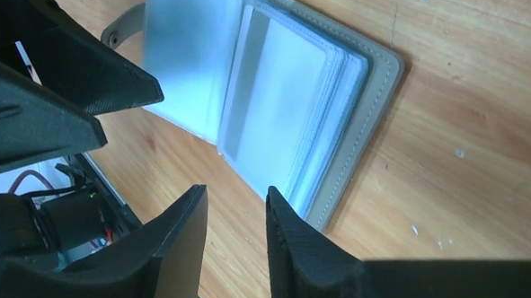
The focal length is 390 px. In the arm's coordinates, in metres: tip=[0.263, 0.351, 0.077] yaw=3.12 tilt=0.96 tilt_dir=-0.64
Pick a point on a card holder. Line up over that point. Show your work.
Card holder: pixel (277, 82)
Where the gripper would land: (314, 161)
Error right in the picture ≈ -0.024 m
Error up in the picture ≈ 0.033 m
Picture right, in the arm's axes = (cos(yaw), sin(yaw)) = (cos(3.12), sin(3.12)) = (-1.000, 0.022)
Picture up, in the arm's axes = (-sin(yaw), cos(yaw)) = (-0.022, -1.000)
Move = error right * picture right + error up * picture up = -0.024 * (-1.000, 0.022) + 0.033 * (-0.022, -1.000) = (0.023, -0.034) m
Goal = tip + move = (0.263, 0.351) + (0.023, -0.034) = (0.286, 0.317) m
Distance to move = sqrt(0.023^2 + (-0.034)^2) = 0.041 m
Already lined up (within 0.02 m)? 0.041 >= 0.02, so no
